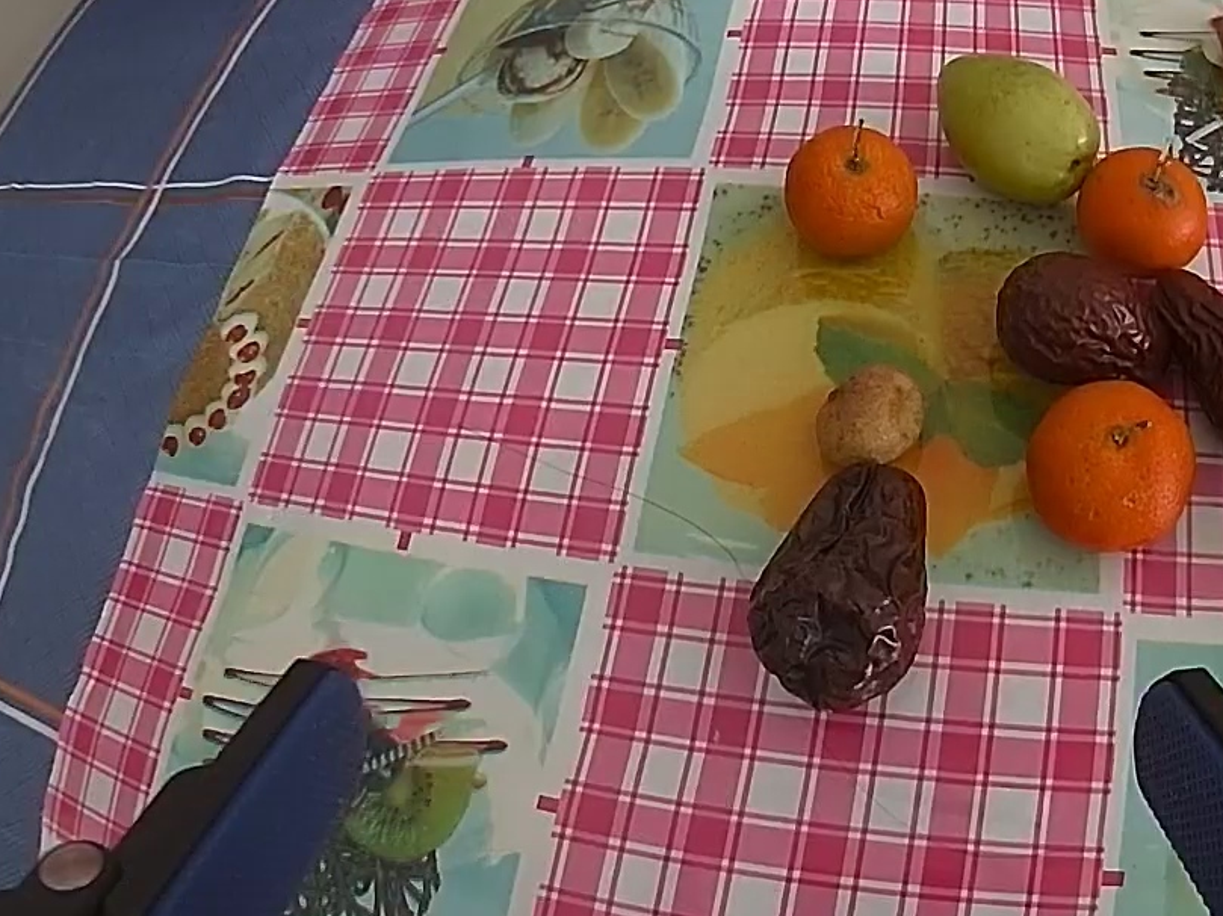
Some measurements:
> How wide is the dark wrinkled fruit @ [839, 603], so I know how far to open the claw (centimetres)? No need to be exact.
Close to 3cm.
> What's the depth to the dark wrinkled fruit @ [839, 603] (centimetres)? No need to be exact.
That's 18cm.
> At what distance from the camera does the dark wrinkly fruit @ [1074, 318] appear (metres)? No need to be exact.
Roughly 0.20m from the viewpoint.
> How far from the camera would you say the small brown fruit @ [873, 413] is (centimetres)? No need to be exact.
Approximately 21cm.
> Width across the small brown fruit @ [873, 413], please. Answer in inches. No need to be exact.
My estimate is 1in.
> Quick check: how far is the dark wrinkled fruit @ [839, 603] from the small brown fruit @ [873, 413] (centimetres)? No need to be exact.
I'd say 5cm.
